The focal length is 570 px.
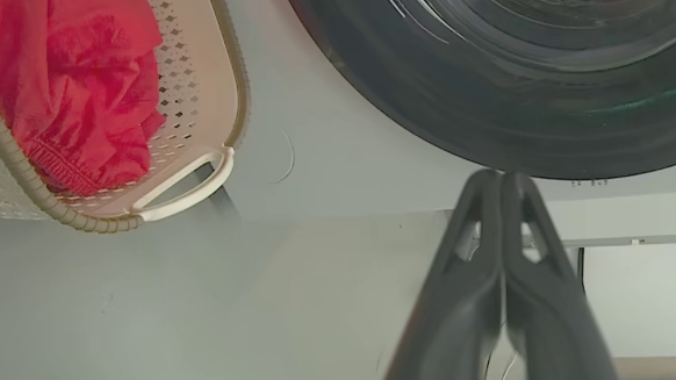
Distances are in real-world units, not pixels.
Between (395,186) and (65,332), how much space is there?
0.29 metres

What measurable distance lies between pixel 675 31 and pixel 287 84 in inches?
13.30

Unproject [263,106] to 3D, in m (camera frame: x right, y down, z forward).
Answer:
(-0.069, -0.080, 0.563)

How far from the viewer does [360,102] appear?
0.52m

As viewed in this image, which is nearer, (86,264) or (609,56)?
(609,56)

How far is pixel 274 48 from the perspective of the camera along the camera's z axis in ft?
1.68

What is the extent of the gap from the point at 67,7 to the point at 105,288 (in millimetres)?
256

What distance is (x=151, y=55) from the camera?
0.47m

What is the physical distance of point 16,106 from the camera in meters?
0.40

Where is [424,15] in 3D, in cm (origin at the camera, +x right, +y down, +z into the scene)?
(6.1, -12.9, 41.0)

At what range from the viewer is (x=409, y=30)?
1.347 ft

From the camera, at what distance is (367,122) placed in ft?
1.74

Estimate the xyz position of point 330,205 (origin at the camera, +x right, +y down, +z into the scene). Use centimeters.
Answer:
(-0.5, 1.4, 60.1)

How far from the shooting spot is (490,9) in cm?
41.6

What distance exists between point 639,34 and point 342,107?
26.9 centimetres

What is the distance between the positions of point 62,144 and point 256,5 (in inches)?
6.90

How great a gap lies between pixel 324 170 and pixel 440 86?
0.612 feet

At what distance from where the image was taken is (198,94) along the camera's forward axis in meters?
0.49

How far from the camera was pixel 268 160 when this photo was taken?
1.978ft
